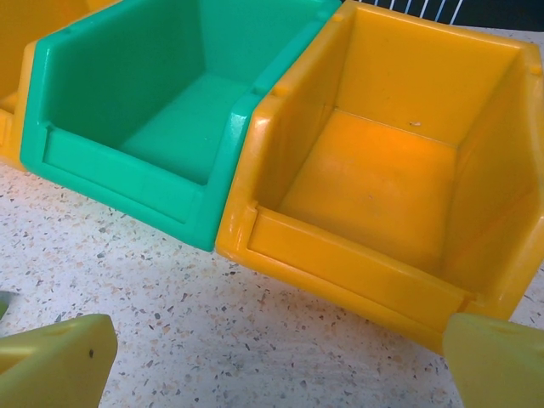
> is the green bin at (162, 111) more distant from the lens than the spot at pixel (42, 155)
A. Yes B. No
A
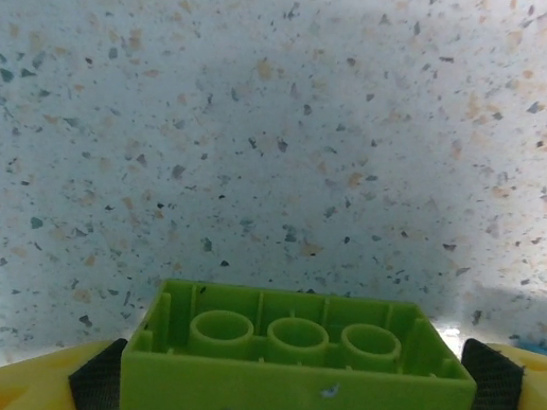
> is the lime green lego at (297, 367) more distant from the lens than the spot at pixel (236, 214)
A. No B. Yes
A
